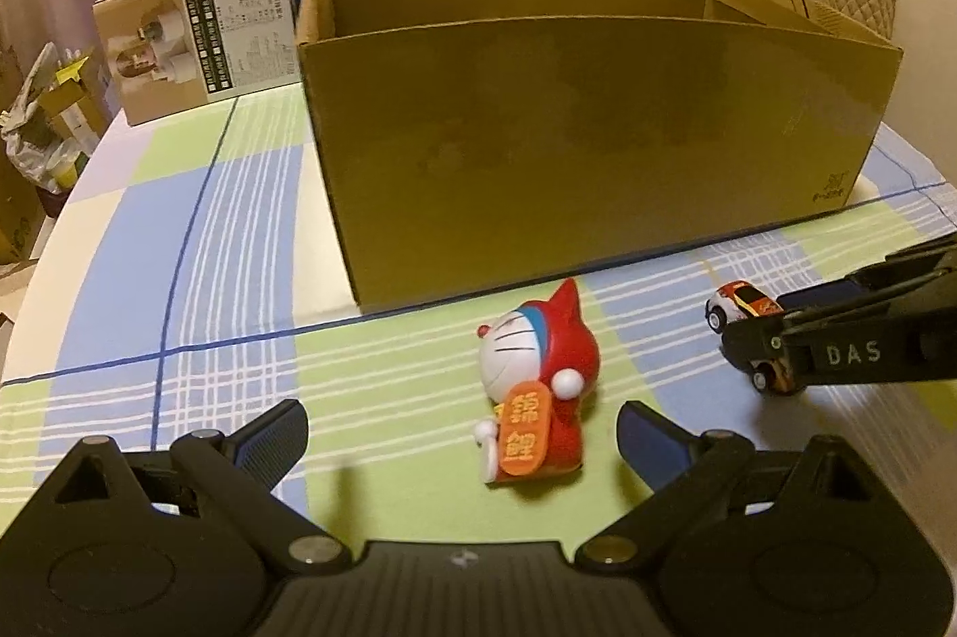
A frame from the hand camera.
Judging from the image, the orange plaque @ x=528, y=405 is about 31 millimeters long.
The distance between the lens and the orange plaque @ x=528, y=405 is 160 millimeters.
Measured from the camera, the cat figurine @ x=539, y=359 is 168 millimeters away.
